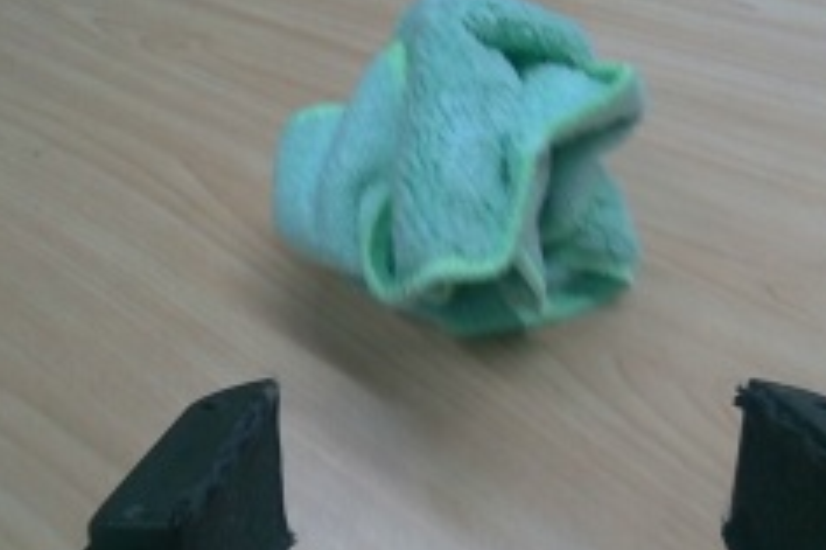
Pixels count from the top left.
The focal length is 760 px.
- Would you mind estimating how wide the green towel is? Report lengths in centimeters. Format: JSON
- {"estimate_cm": 8.6}
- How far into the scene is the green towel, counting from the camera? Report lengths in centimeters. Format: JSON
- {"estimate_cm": 17.9}
